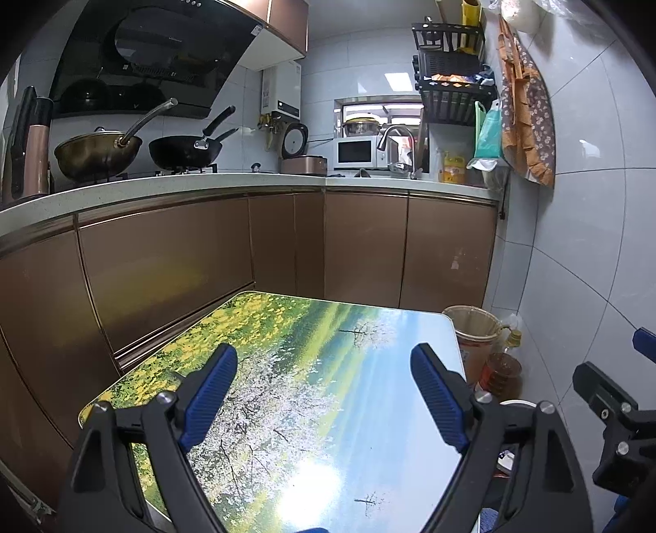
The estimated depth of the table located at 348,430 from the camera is 0.290 meters.
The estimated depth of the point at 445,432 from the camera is 0.069 meters.
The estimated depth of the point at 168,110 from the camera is 0.828 meters.
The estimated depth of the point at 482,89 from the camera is 0.761 meters.
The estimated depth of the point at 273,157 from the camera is 1.699 meters.
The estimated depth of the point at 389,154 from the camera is 1.548 meters.
